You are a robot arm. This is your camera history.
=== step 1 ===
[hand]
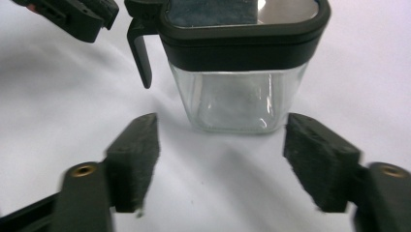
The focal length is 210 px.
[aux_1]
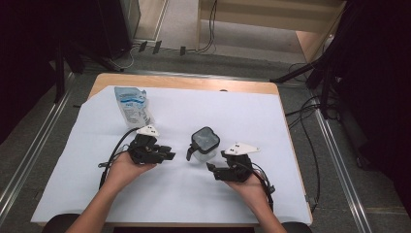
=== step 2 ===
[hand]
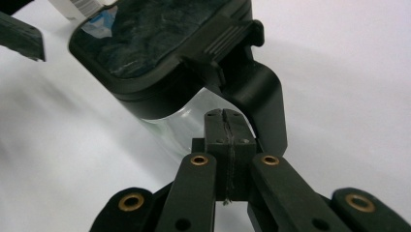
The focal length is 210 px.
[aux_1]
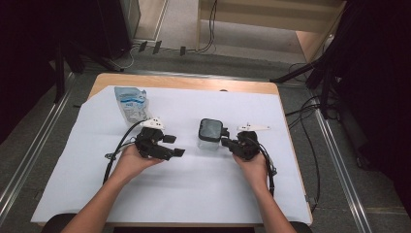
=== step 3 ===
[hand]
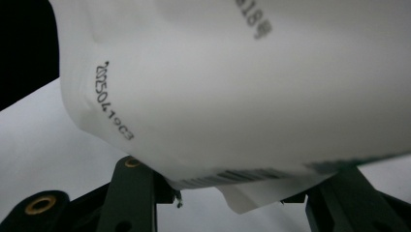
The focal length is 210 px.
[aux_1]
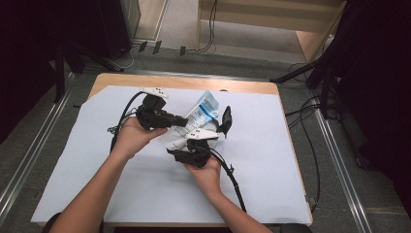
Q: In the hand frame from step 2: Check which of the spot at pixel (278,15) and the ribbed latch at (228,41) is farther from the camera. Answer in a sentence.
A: Comparing the ribbed latch at (228,41) and the spot at pixel (278,15), the more distant object is the spot at pixel (278,15).
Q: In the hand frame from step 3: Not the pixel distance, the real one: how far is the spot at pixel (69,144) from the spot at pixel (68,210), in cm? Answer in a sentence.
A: The straight-line distance between the spot at pixel (69,144) and the spot at pixel (68,210) is 19.5cm.
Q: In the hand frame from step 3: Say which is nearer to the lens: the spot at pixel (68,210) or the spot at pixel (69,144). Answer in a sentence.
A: For the spot at pixel (68,210) versus the spot at pixel (69,144), closer to the camera is the spot at pixel (68,210).
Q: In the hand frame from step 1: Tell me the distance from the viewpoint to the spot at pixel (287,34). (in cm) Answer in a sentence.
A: Measured from the camera, the spot at pixel (287,34) is 8.1cm away.
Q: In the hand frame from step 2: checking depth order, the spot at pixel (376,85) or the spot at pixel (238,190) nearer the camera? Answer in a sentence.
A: In the depth comparison of the spot at pixel (376,85) and the spot at pixel (238,190), the closer one is the spot at pixel (238,190).
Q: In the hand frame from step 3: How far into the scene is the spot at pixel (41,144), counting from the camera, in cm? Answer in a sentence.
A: Looking through the camera, the spot at pixel (41,144) is about 24.0cm away.
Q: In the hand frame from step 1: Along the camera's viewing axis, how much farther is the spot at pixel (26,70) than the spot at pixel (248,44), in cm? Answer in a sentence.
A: The extra depth of the spot at pixel (26,70) over the spot at pixel (248,44) is 13.6cm.
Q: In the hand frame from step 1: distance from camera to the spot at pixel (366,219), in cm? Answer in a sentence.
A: The distance between the camera and the spot at pixel (366,219) comes out to 6.0cm.
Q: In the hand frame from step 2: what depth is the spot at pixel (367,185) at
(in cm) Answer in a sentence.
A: From the lens, the spot at pixel (367,185) is about 11.3cm away.
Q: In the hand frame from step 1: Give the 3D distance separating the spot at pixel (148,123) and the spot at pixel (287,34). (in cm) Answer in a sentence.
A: The vector from the spot at pixel (148,123) to the spot at pixel (287,34) has a length of 6.4cm.
